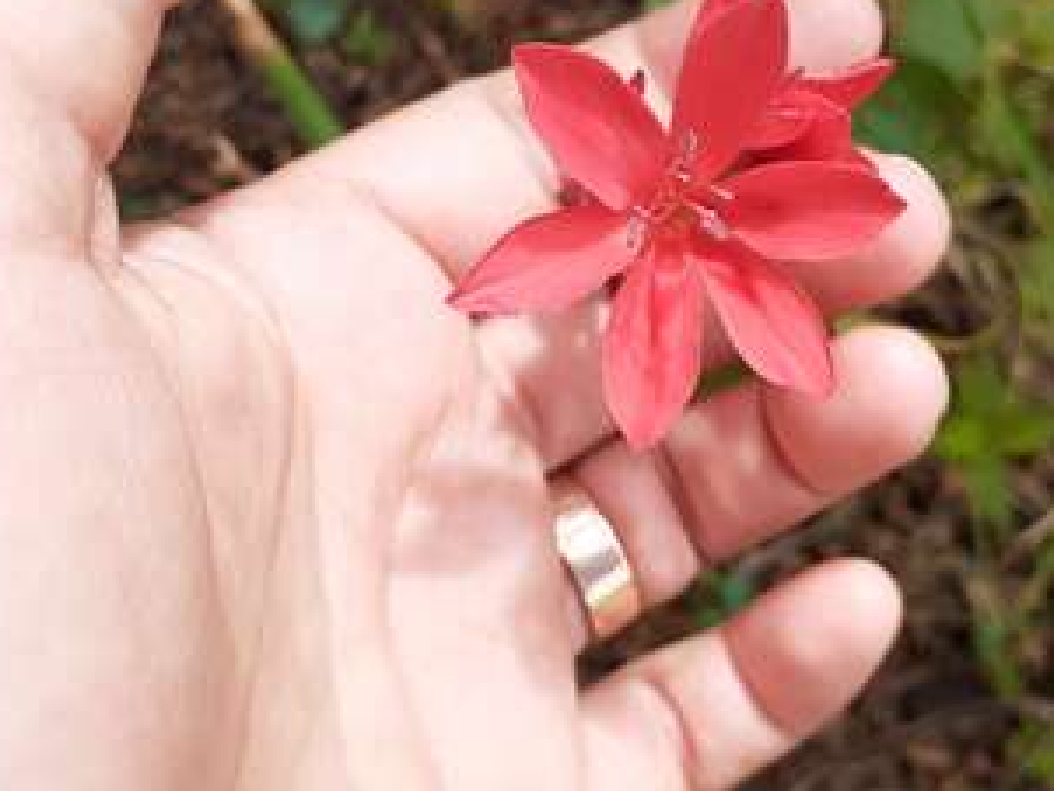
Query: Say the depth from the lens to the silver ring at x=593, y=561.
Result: 15.2 inches
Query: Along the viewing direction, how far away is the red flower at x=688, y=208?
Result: 13.6 inches
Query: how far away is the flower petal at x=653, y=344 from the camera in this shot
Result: 13.3 inches
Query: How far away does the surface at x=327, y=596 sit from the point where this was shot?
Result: 14.0 inches
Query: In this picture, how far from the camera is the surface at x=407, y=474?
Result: 14.5 inches
